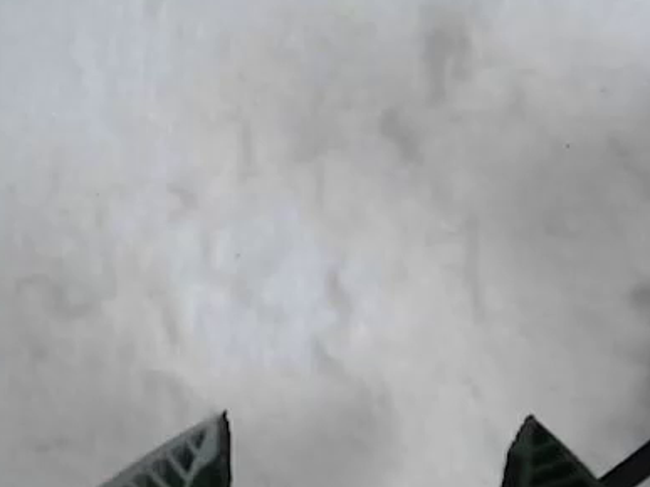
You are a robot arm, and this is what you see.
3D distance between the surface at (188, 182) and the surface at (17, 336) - 2.5 inches
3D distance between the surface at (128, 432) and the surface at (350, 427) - 2.2 inches
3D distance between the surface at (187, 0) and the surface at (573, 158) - 4.5 inches
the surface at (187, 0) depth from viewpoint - 8.5 inches
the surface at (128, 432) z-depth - 7.2 inches
